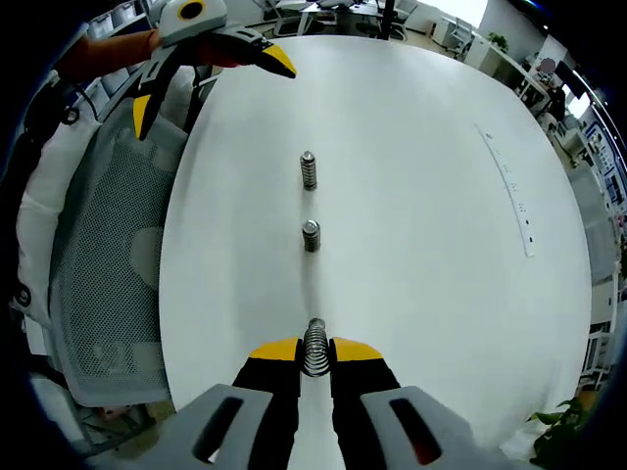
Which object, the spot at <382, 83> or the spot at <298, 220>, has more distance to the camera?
The spot at <382, 83>.
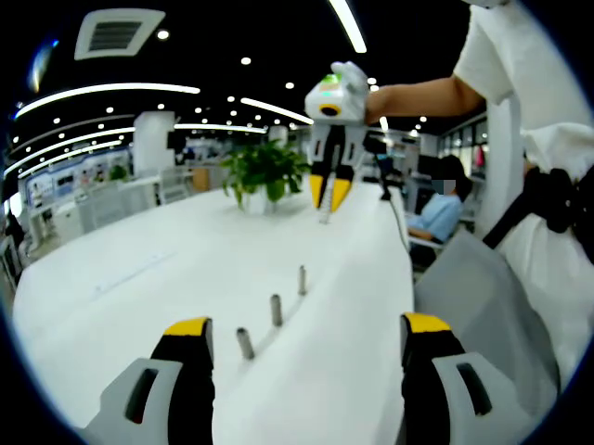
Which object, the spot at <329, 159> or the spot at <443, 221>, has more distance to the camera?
The spot at <443, 221>.
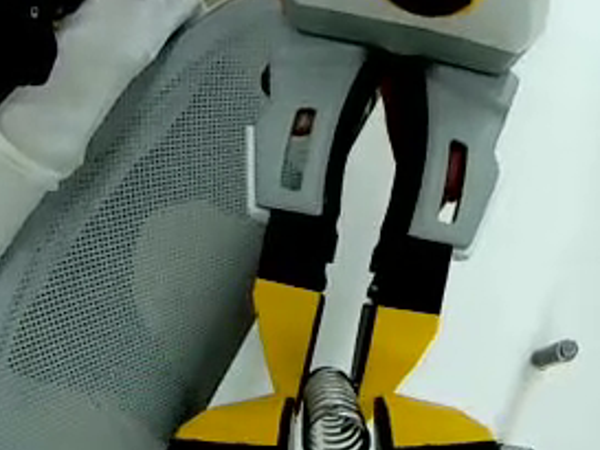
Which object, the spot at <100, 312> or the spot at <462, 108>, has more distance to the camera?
The spot at <100, 312>.
